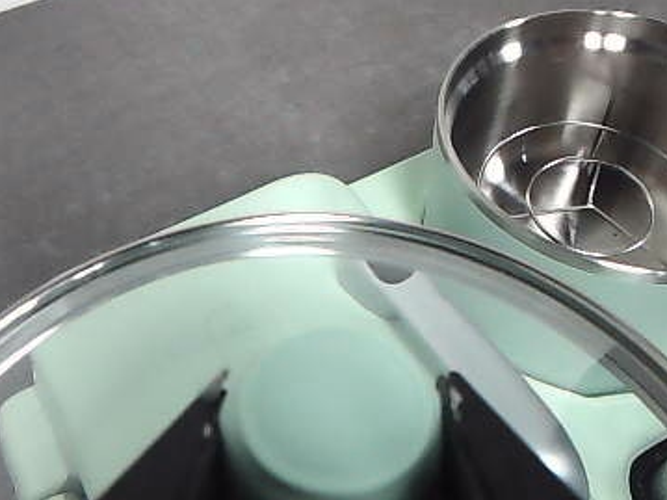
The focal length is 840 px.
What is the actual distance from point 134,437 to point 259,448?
12.4 cm

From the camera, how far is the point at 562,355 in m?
0.357

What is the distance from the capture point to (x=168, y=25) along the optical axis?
613mm

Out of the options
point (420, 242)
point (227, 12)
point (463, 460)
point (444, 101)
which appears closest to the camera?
point (463, 460)

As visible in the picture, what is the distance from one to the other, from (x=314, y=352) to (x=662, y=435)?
11.81 inches

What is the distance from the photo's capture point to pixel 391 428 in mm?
100

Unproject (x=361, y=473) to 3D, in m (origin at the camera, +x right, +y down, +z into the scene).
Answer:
(0.003, 0.025, 0.096)

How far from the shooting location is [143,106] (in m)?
0.561

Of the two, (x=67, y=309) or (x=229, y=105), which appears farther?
(x=229, y=105)

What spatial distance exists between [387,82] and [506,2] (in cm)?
13.0

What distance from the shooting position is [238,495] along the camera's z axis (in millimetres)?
103

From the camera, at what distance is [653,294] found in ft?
1.063

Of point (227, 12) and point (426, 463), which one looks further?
point (227, 12)

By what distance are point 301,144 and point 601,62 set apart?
0.205 metres

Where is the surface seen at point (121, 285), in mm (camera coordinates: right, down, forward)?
(-42, 7, 166)

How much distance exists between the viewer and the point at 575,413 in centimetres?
37.0

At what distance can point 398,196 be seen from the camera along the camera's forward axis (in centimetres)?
44.8

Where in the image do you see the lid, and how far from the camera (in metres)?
(97, 355), 0.220 metres
